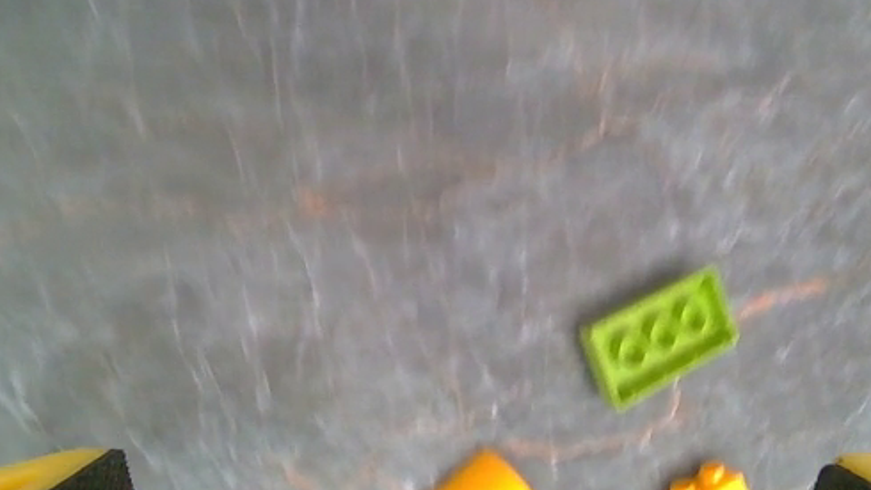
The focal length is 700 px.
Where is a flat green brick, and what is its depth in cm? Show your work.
Position in the image: (660, 334)
Edges: (639, 296), (680, 374)
Size in the image = √((680 - 639)² + (374 - 296)²) = 88 px
Actual size ≈ 3.5 cm
Depth = focal length × actual size / size in the image = 700 × 3.5 / 88 = 27.8 cm
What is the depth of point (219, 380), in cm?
21.7
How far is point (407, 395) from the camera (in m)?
0.240
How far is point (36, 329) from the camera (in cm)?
19.9
